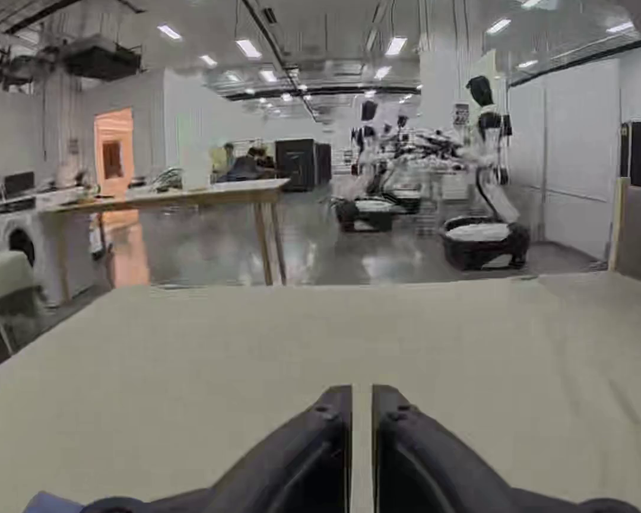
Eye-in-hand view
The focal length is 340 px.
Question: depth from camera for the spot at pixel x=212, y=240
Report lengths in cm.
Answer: About 431.2 cm.

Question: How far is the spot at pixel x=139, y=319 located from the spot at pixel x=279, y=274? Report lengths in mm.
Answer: About 1870 mm.

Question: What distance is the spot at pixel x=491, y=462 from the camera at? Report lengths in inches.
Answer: About 15.4 in.

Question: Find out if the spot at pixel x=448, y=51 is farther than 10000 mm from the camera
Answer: No.

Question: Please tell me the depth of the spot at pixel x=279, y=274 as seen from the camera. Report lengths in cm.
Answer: About 281.1 cm.

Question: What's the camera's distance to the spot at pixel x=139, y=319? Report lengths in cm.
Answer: About 95.6 cm.

